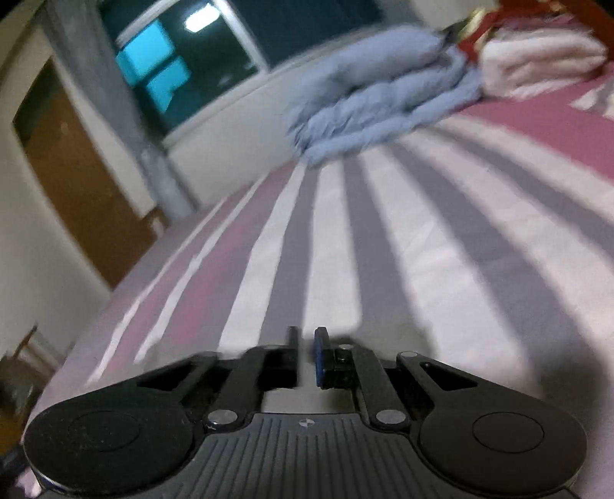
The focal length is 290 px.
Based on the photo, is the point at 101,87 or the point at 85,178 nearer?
the point at 101,87

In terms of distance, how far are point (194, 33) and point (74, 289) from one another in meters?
2.161

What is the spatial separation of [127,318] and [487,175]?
737 millimetres

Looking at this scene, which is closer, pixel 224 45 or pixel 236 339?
pixel 236 339

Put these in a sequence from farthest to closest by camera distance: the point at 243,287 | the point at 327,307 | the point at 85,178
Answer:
the point at 85,178, the point at 243,287, the point at 327,307

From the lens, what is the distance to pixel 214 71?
1349mm

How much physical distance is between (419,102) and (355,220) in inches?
18.64

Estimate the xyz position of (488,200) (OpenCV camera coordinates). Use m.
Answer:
(0.190, -0.069, 0.252)

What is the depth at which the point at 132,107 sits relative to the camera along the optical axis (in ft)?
4.297

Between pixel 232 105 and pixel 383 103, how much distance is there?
1.152 meters

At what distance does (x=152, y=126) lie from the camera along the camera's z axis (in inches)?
58.90

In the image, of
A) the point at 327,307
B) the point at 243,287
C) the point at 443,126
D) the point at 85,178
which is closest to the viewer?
the point at 327,307

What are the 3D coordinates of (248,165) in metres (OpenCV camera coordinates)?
(-0.351, -0.590, 1.596)

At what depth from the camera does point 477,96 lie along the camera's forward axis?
0.549 m

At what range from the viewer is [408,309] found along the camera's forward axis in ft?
0.680

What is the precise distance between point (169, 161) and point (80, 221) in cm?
103.2

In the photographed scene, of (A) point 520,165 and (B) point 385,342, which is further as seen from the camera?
(A) point 520,165

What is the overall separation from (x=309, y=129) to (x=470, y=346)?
0.663 metres

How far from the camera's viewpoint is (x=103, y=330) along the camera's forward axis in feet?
2.010

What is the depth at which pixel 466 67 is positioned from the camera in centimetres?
52.1

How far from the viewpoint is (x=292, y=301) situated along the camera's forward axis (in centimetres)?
29.6

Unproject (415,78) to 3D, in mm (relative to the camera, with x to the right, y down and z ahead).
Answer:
(267, -463, 561)

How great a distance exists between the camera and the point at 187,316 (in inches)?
15.71
